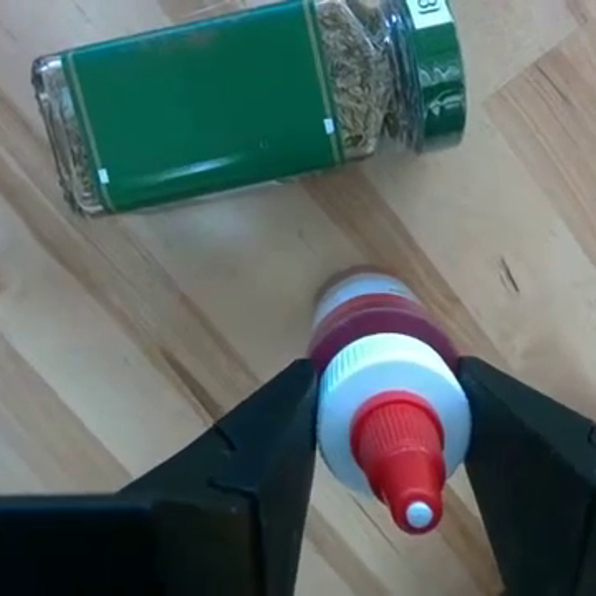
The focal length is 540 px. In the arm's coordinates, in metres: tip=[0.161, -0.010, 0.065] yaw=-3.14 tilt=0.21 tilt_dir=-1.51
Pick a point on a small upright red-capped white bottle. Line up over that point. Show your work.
Small upright red-capped white bottle: pixel (383, 398)
Where the gripper would land: (396, 389)
Offset right in the picture ≈ -0.004 m
Offset up in the picture ≈ 0.005 m
Picture right, in the arm's axes = (cos(yaw), sin(yaw)) = (cos(-3.14), sin(-3.14)) = (-1.000, -0.002)
Picture up, in the arm's axes = (-sin(yaw), cos(yaw)) = (0.002, -1.000)
Move = offset right · picture right + offset up · picture up = -0.004 · (-1.000, -0.002) + 0.005 · (0.002, -1.000) = (0.004, -0.005) m
Goal = tip + move = (0.161, -0.010) + (0.004, -0.005) = (0.165, -0.015) m
Length of the move = √(0.004² + (-0.005)²) = 0.006 m
Lined up before moving (within 0.02 m)? 0.006 < 0.02, so yes
